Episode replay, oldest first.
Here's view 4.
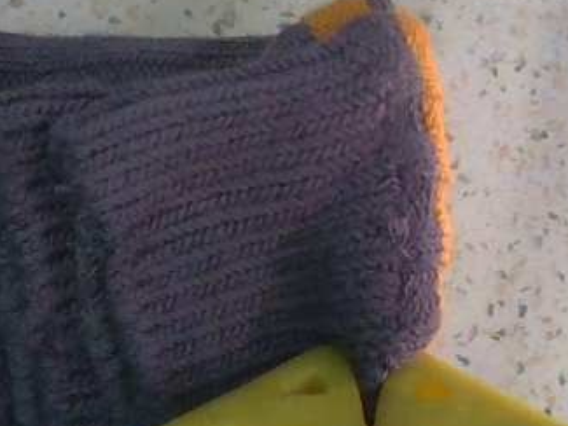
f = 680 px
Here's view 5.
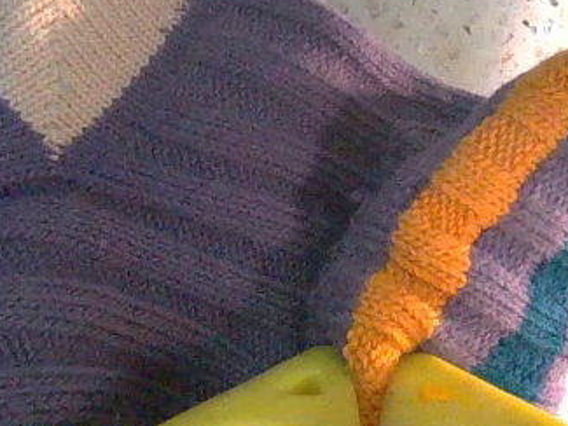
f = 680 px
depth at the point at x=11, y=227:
9 cm.
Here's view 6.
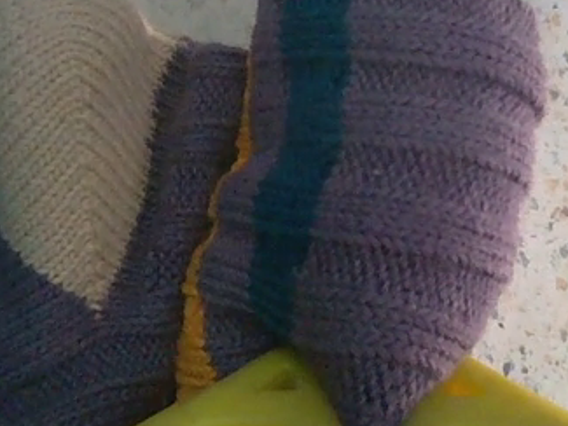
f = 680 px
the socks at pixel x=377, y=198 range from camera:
8 cm.
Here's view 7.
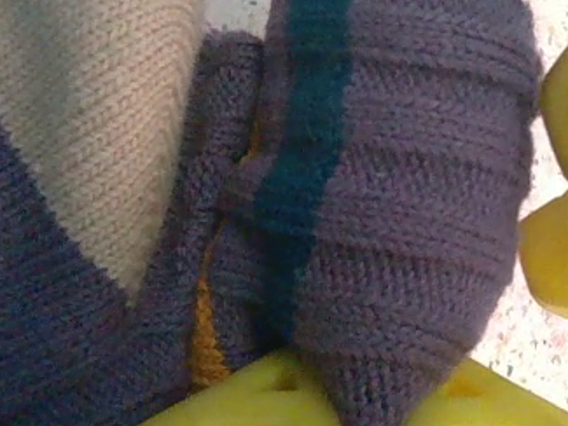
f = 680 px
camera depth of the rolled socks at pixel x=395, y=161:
8 cm.
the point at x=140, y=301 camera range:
9 cm.
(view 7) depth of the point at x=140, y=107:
8 cm.
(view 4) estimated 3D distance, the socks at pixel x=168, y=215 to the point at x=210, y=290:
1 cm.
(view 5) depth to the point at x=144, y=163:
10 cm.
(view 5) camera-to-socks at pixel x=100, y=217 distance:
10 cm.
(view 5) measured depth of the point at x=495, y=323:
9 cm.
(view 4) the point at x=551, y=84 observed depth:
16 cm.
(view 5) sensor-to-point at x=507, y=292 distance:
9 cm.
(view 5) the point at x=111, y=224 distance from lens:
10 cm.
